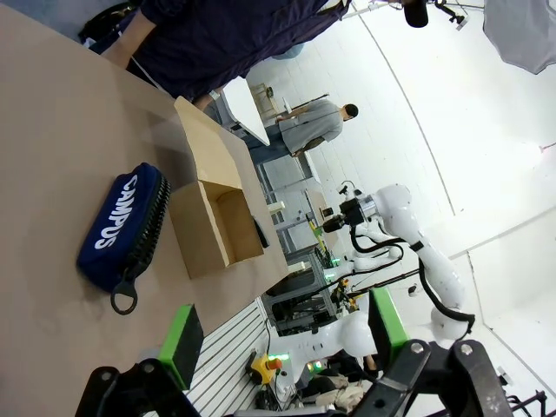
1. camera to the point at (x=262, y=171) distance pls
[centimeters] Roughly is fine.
approximately 440 centimeters
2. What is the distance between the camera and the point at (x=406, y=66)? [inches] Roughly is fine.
approximately 150 inches
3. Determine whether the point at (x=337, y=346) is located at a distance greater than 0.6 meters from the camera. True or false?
true
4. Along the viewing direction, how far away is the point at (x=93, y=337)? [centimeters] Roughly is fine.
approximately 33 centimeters
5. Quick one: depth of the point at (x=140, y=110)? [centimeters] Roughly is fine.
approximately 62 centimeters
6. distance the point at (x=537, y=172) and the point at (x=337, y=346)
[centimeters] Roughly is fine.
approximately 414 centimeters
